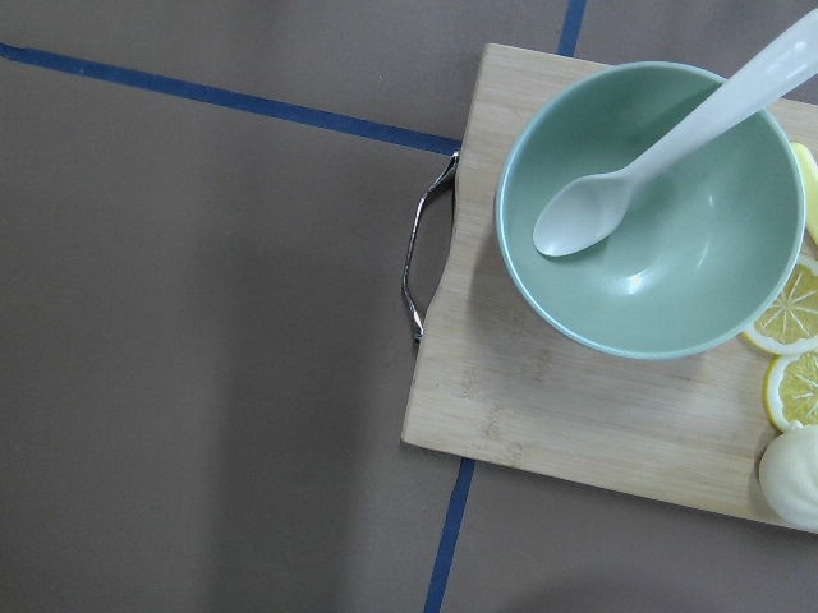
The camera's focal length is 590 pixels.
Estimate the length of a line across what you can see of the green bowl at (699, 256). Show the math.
True span ~ 13.6 cm
Edge pixels: (530, 122), (770, 301)
Span in the image = sqrt((770 - 530)**2 + (301 - 122)**2) = 299 px
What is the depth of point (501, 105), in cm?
34.2
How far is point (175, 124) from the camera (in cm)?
36.2
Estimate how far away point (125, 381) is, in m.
0.368
